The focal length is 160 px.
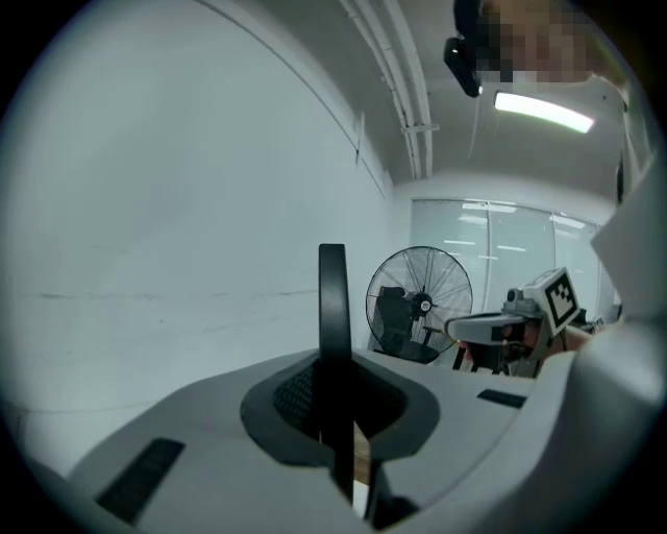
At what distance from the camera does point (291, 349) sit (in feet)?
2.35

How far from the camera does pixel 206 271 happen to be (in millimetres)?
386

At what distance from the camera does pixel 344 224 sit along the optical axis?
3.475ft

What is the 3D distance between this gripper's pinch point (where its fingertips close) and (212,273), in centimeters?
47.2

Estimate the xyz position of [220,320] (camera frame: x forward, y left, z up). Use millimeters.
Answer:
(425, 362, -168)

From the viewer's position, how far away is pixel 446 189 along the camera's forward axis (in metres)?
1.93

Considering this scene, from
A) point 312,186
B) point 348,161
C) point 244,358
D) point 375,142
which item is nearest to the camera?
point 244,358

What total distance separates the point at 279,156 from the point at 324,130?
0.45m

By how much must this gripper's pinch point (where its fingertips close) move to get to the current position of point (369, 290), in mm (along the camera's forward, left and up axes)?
(977, -242, -105)

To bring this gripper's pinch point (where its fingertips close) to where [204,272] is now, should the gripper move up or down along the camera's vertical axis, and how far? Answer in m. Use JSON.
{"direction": "up", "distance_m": 0.040}

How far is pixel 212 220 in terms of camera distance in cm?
38.3

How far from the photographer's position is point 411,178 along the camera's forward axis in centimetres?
220.1

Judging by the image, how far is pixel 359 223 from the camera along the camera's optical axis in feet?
4.18

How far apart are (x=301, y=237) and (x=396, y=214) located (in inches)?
81.61

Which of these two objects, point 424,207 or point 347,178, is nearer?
point 347,178

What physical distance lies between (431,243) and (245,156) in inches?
93.47

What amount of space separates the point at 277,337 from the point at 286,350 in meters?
0.11

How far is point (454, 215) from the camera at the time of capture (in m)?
1.89

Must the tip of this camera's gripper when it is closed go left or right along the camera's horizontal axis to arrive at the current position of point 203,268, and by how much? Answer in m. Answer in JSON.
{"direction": "left", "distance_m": 0.383}

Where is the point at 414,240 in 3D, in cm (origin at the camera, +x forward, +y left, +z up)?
(218.8, -120.2, 41.5)

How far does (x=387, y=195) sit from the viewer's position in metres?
2.03

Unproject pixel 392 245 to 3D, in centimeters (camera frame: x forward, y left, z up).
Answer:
(231.5, -89.6, 34.5)

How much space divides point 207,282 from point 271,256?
9.89 inches

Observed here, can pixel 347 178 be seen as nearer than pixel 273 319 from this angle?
No

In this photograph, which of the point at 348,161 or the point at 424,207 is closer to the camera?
the point at 348,161

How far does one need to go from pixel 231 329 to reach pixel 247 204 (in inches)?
16.76

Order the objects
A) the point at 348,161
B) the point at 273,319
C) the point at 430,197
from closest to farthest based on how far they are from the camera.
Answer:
1. the point at 273,319
2. the point at 348,161
3. the point at 430,197
